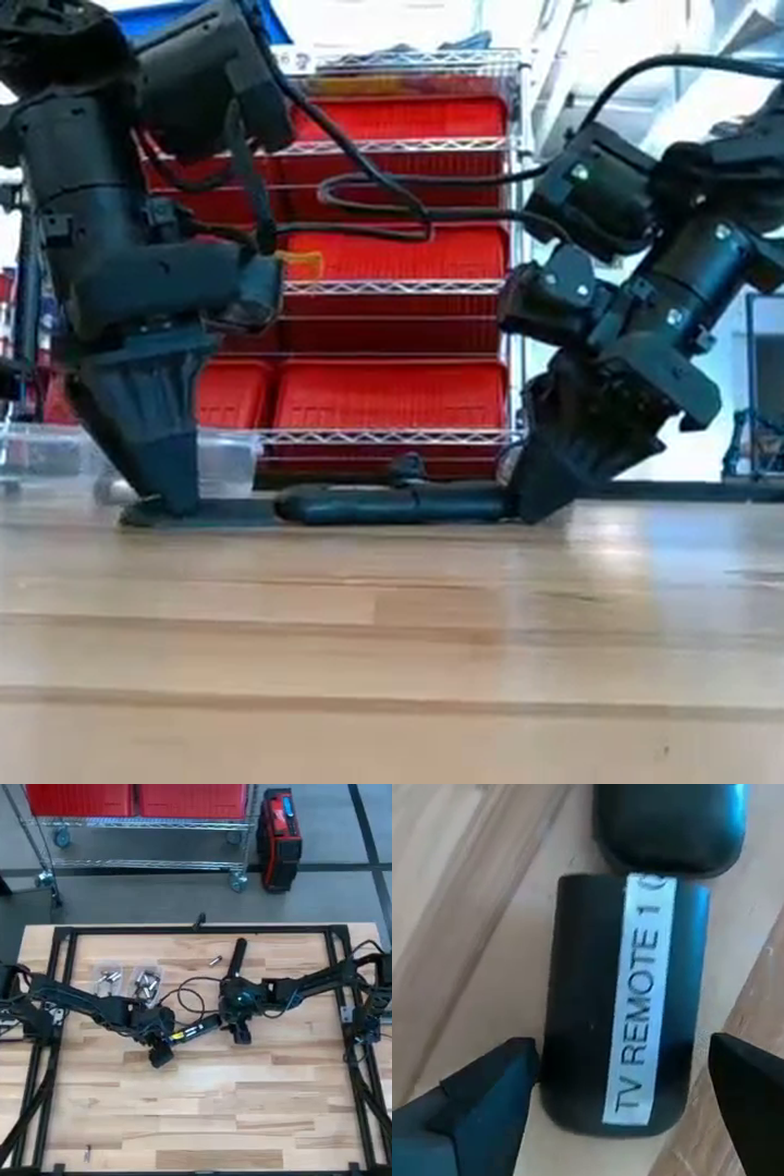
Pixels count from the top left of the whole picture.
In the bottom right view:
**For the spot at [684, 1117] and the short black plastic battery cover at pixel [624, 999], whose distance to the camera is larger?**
The spot at [684, 1117]

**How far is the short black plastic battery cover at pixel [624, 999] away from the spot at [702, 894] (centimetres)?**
3.2 centimetres

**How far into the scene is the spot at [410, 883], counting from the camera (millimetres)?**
101 millimetres

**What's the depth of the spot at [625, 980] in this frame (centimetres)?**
9.3 centimetres

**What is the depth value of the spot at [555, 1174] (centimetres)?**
11.1 centimetres

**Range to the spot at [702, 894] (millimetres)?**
97 millimetres

